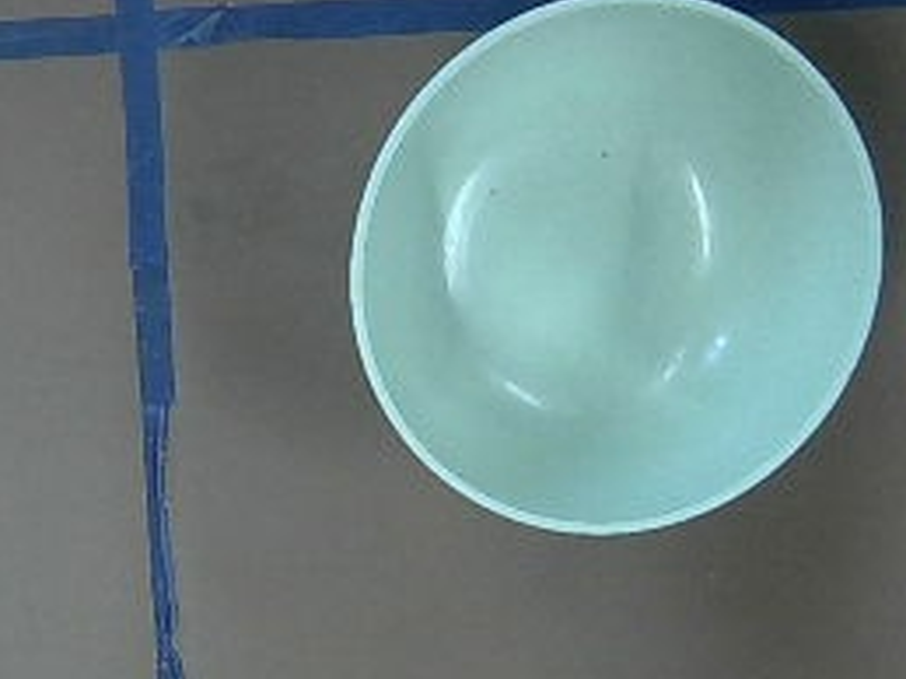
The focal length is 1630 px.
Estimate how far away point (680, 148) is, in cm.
44.5
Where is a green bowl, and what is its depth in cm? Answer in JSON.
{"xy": [620, 260], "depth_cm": 45.6}
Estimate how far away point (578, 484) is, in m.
0.436
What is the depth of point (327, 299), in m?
0.459
